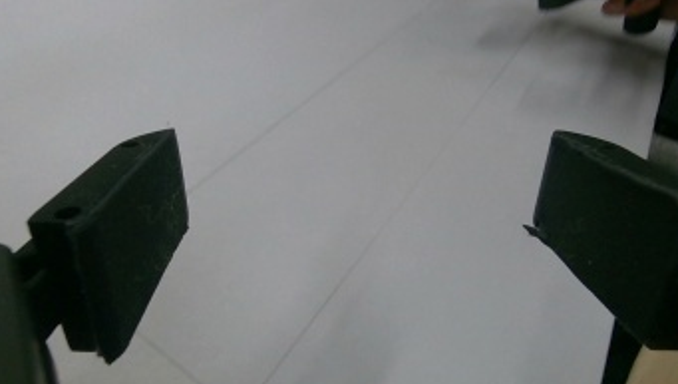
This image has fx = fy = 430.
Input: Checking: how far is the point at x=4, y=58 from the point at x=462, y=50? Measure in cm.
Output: approx 33.2 centimetres
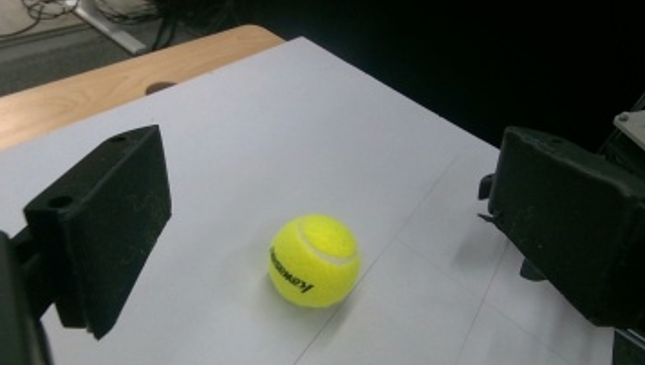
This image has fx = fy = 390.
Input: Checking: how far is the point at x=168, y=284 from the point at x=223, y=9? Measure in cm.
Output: approx 145.4 centimetres
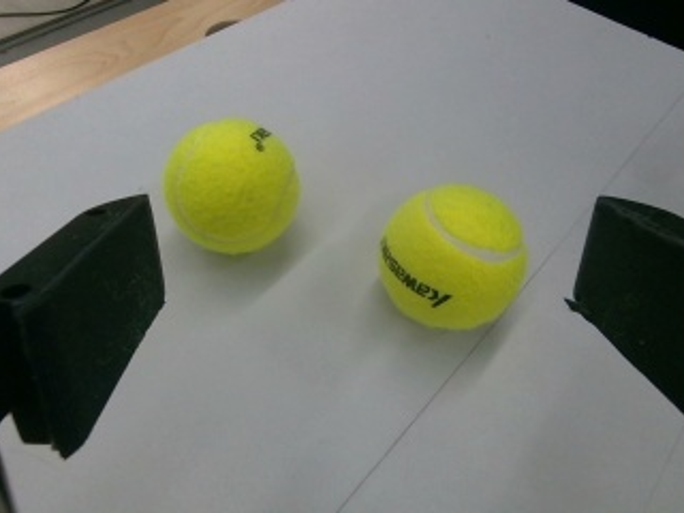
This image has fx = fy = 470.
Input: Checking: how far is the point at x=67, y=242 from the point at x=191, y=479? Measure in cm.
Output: approx 14.5 centimetres
